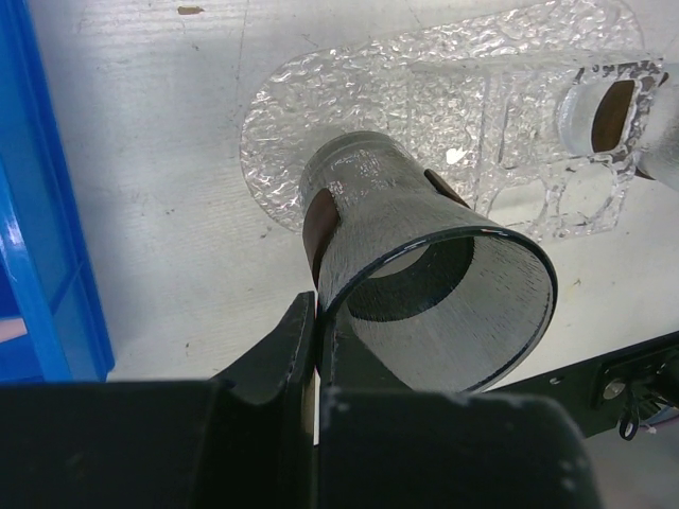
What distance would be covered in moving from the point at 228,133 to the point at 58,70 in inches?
3.41

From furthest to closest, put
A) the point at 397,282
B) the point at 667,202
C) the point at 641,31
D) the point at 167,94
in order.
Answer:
the point at 667,202 > the point at 641,31 > the point at 167,94 > the point at 397,282

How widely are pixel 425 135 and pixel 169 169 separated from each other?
0.534 feet

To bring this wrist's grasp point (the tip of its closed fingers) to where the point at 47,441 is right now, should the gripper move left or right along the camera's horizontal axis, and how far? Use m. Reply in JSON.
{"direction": "left", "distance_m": 0.017}

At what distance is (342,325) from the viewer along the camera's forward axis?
113 mm

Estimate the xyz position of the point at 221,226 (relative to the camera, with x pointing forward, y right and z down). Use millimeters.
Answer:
(265, -74, -21)

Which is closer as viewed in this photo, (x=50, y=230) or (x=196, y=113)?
(x=50, y=230)

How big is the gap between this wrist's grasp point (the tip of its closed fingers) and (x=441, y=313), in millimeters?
56

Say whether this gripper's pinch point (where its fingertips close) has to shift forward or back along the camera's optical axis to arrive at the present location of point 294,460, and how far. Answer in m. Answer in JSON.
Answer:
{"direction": "back", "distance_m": 0.085}

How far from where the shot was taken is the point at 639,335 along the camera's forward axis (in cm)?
45.1

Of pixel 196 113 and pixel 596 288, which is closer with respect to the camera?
pixel 196 113

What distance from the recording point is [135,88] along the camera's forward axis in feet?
0.717

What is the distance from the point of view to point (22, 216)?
158mm

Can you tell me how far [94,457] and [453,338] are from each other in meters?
0.153

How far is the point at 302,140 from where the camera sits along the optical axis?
0.834 feet

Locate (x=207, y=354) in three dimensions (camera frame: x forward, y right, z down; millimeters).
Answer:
(304, -95, 70)

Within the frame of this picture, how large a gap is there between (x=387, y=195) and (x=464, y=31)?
0.170m

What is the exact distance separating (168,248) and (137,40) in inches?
4.59

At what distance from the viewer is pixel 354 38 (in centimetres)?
23.8

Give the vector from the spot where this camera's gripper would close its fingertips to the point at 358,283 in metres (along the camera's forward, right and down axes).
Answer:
(-0.035, 0.011, -0.010)

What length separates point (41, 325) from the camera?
0.568 ft

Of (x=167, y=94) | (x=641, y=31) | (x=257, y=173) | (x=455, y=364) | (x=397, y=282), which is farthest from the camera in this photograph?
(x=641, y=31)

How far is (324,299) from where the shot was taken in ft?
0.408

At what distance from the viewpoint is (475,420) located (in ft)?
0.106

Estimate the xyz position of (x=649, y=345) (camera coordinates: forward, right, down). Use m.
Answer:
(0.465, 0.352, 0.097)

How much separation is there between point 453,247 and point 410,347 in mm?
46
